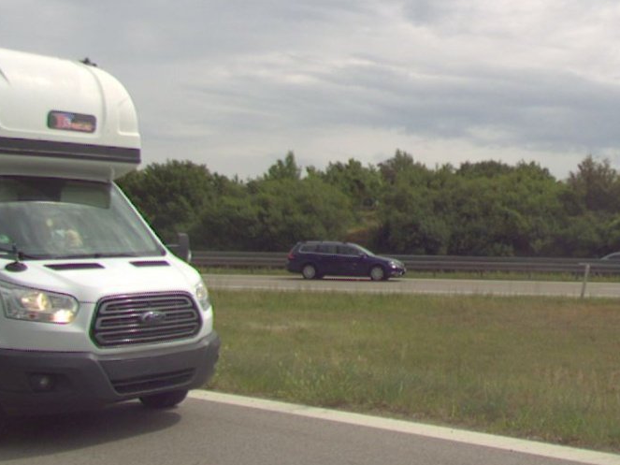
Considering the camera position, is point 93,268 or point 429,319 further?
point 429,319

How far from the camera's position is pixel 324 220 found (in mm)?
61573

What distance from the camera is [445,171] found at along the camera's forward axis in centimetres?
6778

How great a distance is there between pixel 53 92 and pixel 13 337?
8.47 ft

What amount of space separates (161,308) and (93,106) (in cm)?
221

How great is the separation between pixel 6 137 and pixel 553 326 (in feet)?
55.7

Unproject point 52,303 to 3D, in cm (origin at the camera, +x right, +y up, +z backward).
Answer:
(-188, -52, -730)

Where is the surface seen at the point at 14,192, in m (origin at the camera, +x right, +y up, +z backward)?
(-2.55, 0.34, -8.67)

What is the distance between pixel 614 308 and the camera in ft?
81.9

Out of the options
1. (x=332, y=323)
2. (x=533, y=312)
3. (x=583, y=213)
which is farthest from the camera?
(x=583, y=213)

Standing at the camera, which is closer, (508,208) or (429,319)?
(429,319)

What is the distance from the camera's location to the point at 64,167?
8.80 m

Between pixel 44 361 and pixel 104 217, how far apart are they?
2153 millimetres

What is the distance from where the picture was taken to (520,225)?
5738 centimetres

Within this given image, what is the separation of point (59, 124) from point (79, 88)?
1.77 ft

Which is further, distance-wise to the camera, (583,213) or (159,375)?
(583,213)

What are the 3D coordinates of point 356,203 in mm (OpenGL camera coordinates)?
(3860, 2191, -73791)

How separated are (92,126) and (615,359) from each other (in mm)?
12555

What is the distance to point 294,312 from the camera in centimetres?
2467

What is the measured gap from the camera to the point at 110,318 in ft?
25.0

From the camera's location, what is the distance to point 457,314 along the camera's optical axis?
79.5 feet

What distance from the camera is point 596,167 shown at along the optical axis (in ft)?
200

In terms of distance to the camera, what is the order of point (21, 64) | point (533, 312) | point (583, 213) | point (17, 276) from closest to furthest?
1. point (17, 276)
2. point (21, 64)
3. point (533, 312)
4. point (583, 213)
